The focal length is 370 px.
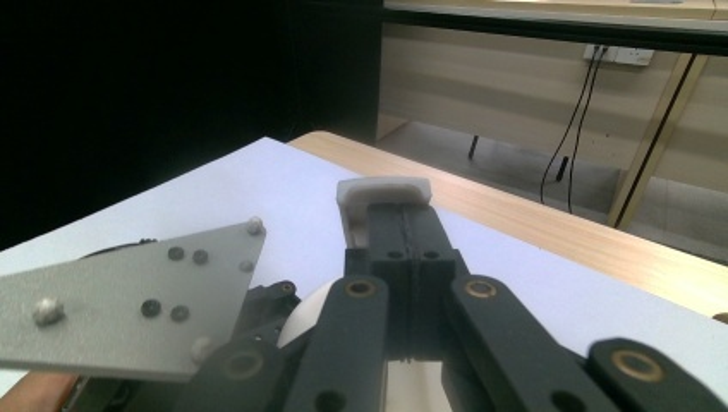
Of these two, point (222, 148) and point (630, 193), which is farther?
point (630, 193)

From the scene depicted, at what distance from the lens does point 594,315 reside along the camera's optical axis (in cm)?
27.5

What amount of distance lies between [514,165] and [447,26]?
1.013m

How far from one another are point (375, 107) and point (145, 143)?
781mm

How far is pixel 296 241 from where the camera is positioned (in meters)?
0.353

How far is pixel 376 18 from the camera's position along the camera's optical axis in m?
1.112

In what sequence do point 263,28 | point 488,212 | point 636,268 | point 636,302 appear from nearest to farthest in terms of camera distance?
point 636,302 < point 636,268 < point 488,212 < point 263,28

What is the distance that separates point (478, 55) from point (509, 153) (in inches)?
28.10

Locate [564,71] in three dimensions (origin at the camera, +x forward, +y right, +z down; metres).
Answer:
(1.222, 0.665, -0.448)

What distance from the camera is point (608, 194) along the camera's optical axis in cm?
158.2

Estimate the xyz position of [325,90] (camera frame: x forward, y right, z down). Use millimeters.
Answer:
(1221, -122, -383)

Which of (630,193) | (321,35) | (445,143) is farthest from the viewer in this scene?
(445,143)

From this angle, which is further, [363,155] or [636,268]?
[363,155]

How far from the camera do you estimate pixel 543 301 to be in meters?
0.287

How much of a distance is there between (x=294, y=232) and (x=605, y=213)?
151.9 centimetres

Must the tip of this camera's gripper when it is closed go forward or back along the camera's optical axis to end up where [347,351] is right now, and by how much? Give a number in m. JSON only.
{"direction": "back", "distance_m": 0.058}

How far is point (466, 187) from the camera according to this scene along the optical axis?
460 mm

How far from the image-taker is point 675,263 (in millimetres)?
346

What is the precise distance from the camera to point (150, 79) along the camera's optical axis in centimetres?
81.6

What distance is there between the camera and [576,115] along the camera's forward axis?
4.145ft

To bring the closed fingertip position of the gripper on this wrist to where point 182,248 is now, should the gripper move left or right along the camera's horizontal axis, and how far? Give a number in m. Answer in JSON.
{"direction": "left", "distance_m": 0.064}

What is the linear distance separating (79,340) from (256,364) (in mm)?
56

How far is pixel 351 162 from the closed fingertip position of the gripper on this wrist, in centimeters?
41.4

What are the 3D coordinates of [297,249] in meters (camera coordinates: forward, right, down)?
(0.344, -0.060, 0.040)

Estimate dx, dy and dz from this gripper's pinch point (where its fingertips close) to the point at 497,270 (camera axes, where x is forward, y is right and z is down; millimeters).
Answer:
(202, 105, 46)

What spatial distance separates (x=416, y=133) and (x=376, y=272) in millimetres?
2153

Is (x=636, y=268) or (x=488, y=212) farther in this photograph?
(x=488, y=212)
